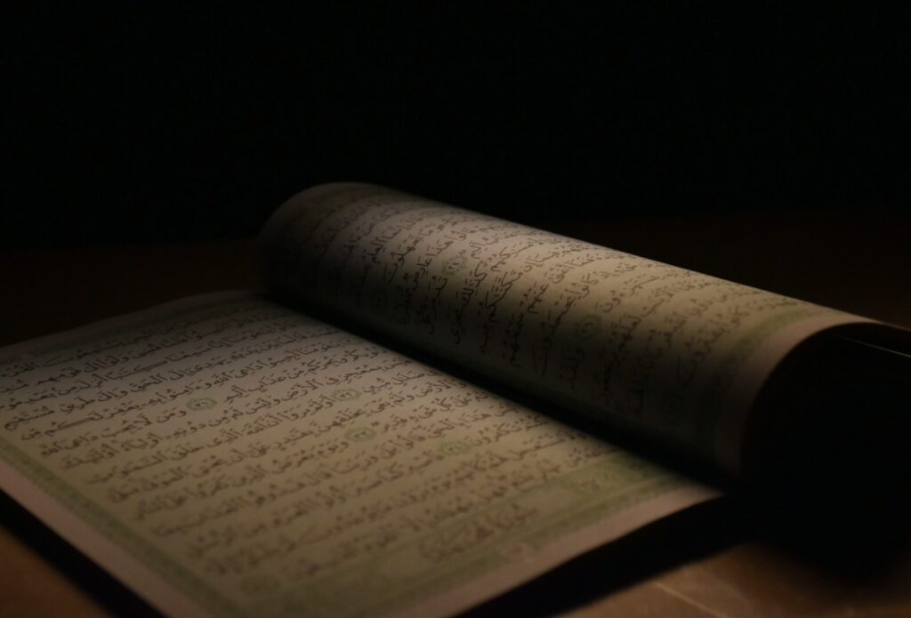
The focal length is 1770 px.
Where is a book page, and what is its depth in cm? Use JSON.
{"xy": [544, 311], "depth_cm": 52.3}
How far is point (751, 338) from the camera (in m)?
0.47
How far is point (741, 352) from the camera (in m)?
0.47
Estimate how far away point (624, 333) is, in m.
0.50
